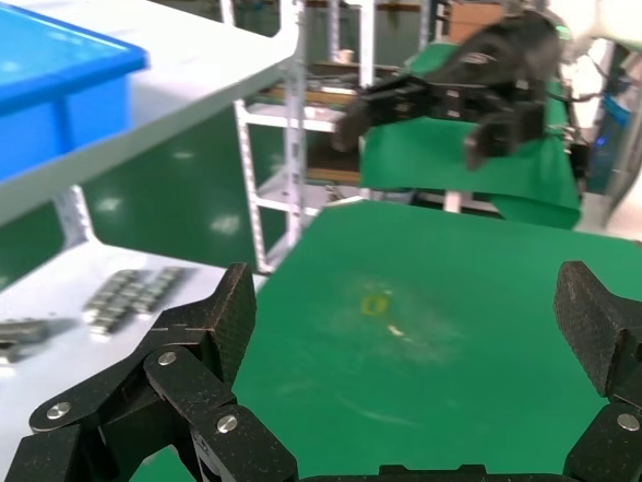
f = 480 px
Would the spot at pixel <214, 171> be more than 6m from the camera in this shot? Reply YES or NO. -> NO
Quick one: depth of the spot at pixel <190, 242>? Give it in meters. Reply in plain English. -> Its depth is about 2.30m.
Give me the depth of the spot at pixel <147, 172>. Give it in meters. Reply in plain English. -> I'd estimate 2.93m.
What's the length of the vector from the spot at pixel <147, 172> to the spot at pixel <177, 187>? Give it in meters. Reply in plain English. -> They're about 0.29m apart.
